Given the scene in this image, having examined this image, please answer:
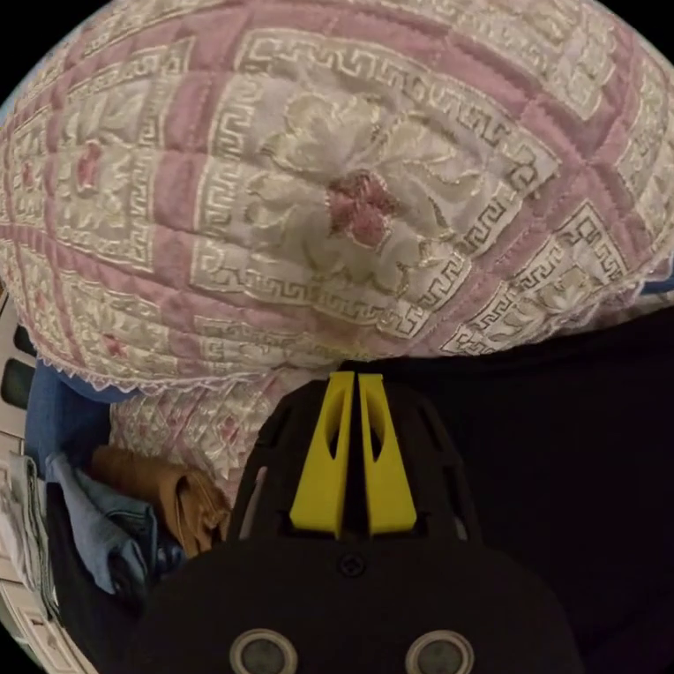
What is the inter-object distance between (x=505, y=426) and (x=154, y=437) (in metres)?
0.59

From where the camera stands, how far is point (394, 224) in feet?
0.43

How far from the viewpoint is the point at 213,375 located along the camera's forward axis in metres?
0.28

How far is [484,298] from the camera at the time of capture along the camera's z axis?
0.517ft

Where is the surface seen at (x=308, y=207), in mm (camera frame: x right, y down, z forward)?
(-17, -73, 131)

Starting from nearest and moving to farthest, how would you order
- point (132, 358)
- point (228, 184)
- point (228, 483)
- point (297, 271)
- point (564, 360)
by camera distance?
1. point (228, 184)
2. point (297, 271)
3. point (564, 360)
4. point (132, 358)
5. point (228, 483)

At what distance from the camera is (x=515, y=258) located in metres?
0.13

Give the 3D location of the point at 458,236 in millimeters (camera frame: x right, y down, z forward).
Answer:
(69, -61, 130)

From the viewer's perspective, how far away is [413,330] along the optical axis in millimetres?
191

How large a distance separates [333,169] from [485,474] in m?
0.26

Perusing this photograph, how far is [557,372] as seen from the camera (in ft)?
0.63

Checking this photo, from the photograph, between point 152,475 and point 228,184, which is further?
point 152,475

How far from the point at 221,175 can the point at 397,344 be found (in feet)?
0.58

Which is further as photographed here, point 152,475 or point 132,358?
point 152,475

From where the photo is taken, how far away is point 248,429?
0.31 metres

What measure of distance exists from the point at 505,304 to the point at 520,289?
0.055ft

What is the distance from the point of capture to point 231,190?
125mm

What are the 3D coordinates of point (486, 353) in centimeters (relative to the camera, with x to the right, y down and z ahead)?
(14.6, 1.2, 21.6)

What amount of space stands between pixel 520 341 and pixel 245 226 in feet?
0.79

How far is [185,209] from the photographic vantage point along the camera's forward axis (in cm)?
13.2

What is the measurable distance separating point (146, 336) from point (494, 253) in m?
0.31

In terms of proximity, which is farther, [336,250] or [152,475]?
[152,475]

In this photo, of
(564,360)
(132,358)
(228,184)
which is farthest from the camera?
(132,358)
